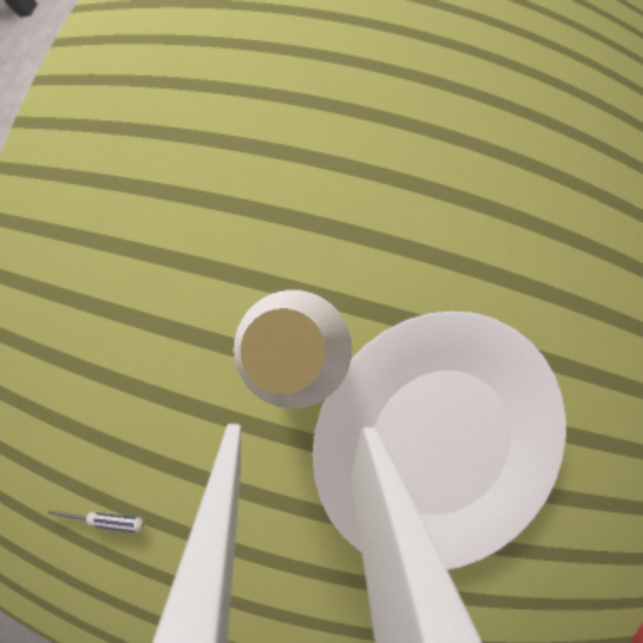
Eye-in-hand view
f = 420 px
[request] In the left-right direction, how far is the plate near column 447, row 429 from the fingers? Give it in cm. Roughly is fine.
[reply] Right by 13 cm
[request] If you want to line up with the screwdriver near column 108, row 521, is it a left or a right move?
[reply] Left
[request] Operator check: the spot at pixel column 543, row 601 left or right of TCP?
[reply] Right
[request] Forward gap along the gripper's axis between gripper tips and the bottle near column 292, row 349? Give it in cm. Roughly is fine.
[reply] 6 cm
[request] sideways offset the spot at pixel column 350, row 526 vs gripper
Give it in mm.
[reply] Right by 53 mm
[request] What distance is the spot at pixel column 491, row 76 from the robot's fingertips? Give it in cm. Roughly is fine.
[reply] 40 cm
